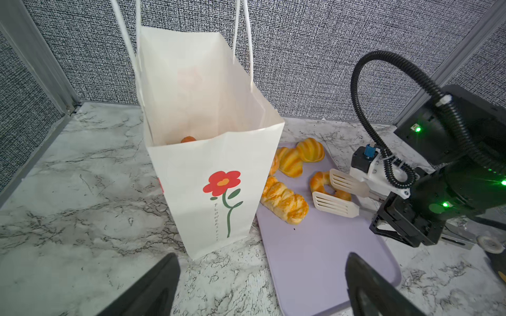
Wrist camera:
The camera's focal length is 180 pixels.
- How far are the gripper fingertips from the shell-striped bun? Measure in mm. A rough figure will do.
- That's about 422 millimetres.
- How far are the gripper fingertips from the paper bag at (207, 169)? Measure in mm. A rough figure will do.
- That's about 86 millimetres.
